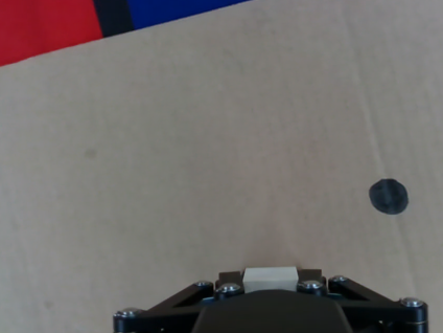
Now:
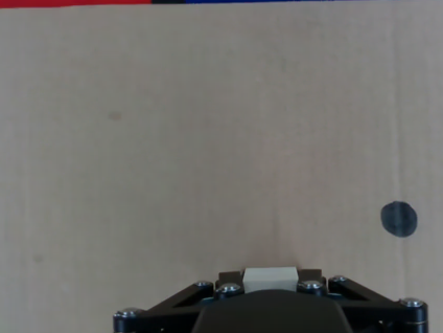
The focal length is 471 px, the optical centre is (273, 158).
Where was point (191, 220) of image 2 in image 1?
[183, 239]
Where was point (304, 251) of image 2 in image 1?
[300, 248]
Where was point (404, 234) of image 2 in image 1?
[397, 210]
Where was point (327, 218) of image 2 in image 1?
[316, 210]
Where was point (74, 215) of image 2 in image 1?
[72, 256]
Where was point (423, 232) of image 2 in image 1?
[416, 206]
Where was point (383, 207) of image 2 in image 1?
[371, 187]
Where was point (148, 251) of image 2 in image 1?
[149, 277]
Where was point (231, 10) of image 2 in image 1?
[180, 27]
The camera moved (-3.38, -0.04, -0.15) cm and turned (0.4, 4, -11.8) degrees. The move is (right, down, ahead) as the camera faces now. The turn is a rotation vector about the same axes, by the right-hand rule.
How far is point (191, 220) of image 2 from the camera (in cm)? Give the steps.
Match in image 1: (183, 239)
Lens distortion: small
Corrected for the turn = (183, 239) rotated by (-0.4, -4, 11.8) degrees = (133, 220)
Parallax in x = 133 - 191 = -58 px
Pixels from centre = 133 - 273 = -140 px
Depth = (focal length * move right - pixels from centre * move ahead) / parallax = (471 * (-3.38) - (-140) * (-0.15)) / (-58) = (-1591.98 - 21) / (-58) = -1612.98 / (-58) = 27.8 cm
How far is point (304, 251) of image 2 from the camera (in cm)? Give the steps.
Match in image 1: (300, 248)
Lens distortion: small
Corrected for the turn = (300, 248) rotated by (-0.4, -4, 11.8) degrees = (248, 252)
Parallax in x = 248 - 304 = -56 px
Pixels from centre = 248 - 273 = -25 px
Depth = (focal length * move right - pixels from centre * move ahead) / parallax = (471 * (-3.38) - (-25) * (-0.15)) / (-56) = (-1591.98 - 3.75) / (-56) = -1595.73 / (-56) = 28.5 cm
